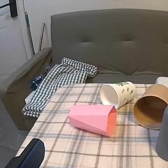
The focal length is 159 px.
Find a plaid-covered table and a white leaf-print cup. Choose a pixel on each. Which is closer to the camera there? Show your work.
Plaid-covered table: pixel (112, 159), depth ≈ 28.7 cm
White leaf-print cup: pixel (117, 93), depth ≈ 38.3 cm
Comparison: 28.7 < 38.3
Closer to the camera: plaid-covered table
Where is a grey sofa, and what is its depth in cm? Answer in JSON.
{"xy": [127, 43], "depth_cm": 101.7}
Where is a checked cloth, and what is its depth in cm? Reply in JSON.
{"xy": [60, 79], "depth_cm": 92.4}
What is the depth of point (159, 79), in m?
0.425
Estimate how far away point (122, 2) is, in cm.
99.0
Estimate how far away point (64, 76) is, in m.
0.948
